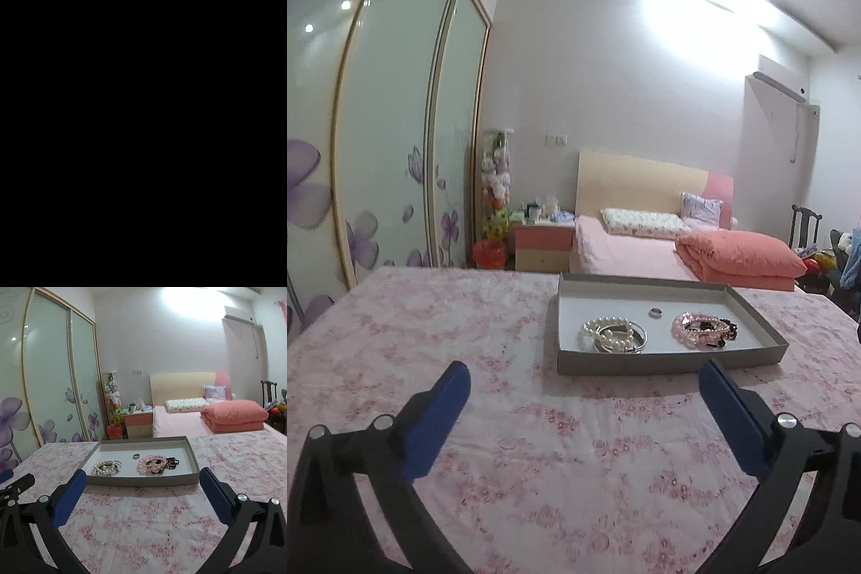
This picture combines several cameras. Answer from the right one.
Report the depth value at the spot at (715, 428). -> Close to 229 millimetres.
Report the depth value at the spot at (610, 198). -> Close to 2249 millimetres.
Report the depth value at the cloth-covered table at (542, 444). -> Close to 214 millimetres.
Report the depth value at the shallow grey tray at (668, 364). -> Close to 297 millimetres.
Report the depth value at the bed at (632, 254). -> Close to 1619 millimetres.
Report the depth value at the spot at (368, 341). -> Close to 300 millimetres.
